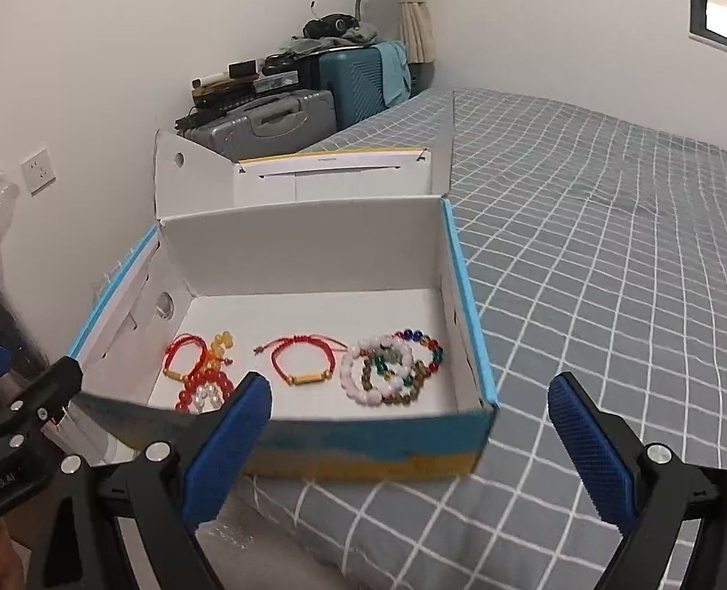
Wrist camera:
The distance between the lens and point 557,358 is 31.8 cm.
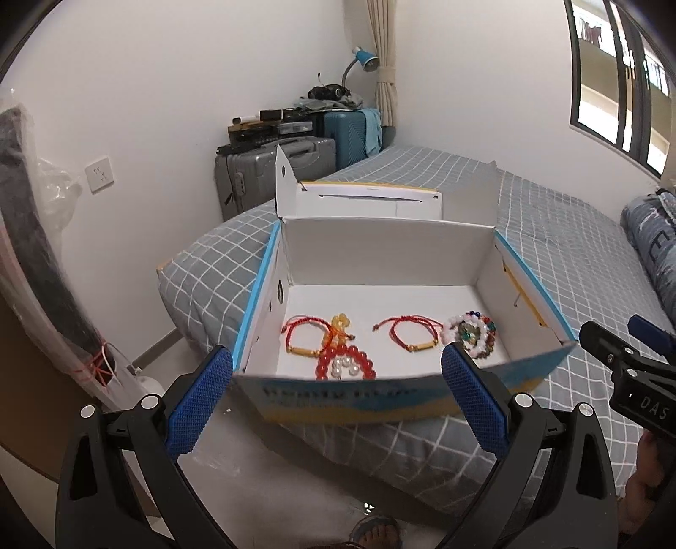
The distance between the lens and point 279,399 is 19.7 cm.
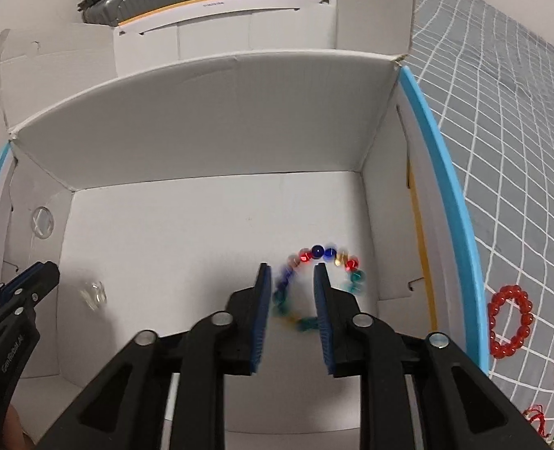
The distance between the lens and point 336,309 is 8.3 cm.
